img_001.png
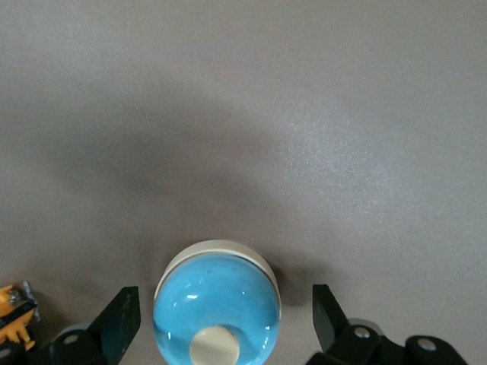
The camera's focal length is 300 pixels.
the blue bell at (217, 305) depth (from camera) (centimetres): 12
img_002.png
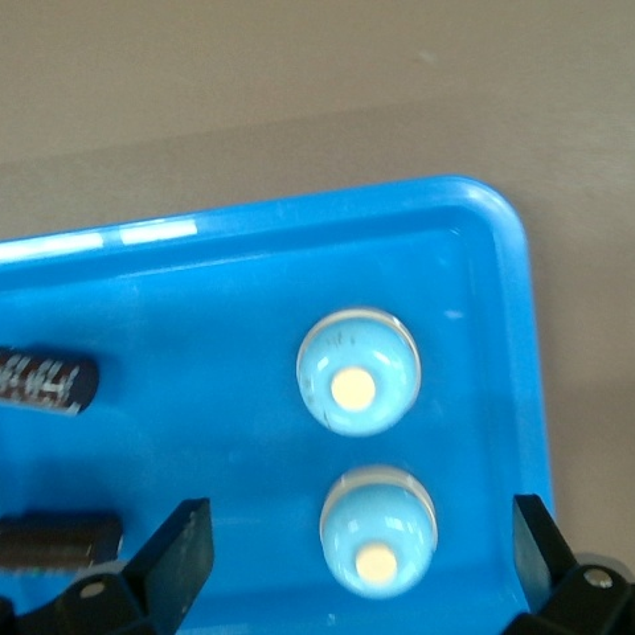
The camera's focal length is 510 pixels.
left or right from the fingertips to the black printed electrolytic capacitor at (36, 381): left
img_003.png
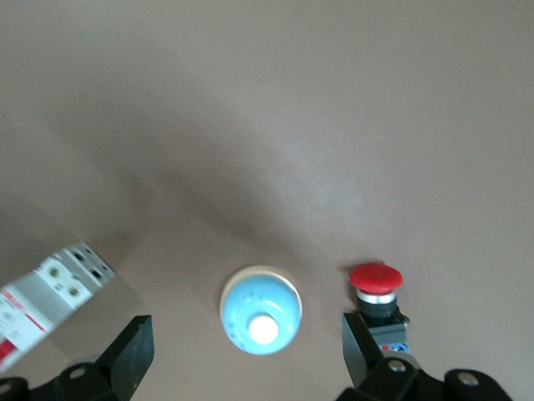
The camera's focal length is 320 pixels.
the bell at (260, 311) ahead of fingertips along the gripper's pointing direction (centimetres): 6
